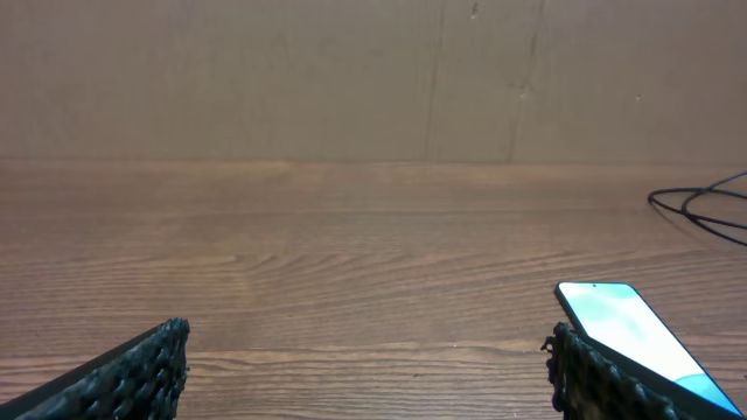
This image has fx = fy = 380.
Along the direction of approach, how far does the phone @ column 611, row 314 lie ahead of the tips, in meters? 0.186
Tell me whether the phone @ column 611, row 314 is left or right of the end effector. right
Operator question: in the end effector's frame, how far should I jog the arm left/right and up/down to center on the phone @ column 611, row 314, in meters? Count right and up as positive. 0.208, -0.154
